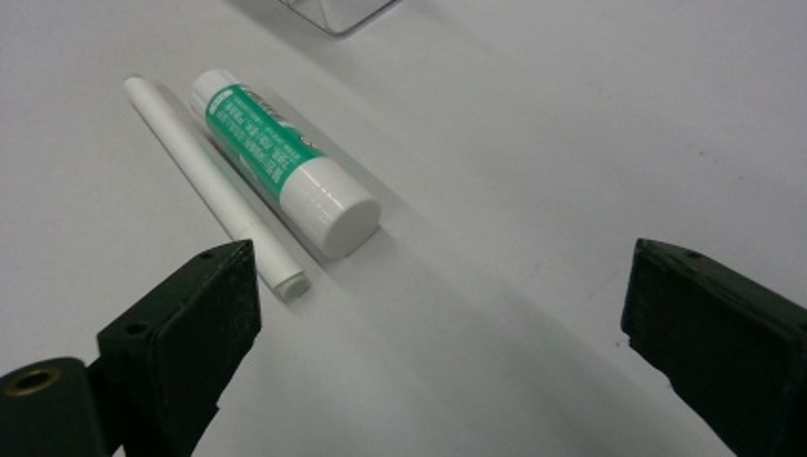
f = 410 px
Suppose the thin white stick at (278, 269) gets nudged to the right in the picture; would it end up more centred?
yes
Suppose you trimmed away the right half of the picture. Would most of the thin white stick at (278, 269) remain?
yes
